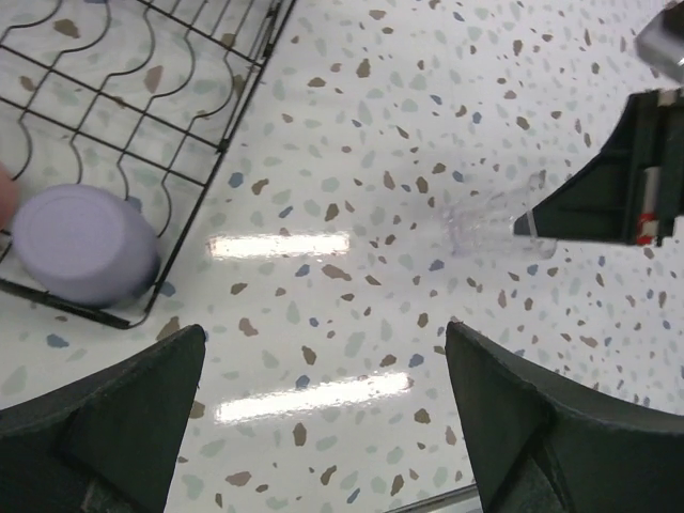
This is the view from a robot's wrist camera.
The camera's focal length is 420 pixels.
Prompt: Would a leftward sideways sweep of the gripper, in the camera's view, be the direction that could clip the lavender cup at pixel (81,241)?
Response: Yes

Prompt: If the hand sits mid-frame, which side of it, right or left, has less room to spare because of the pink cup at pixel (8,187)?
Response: Left

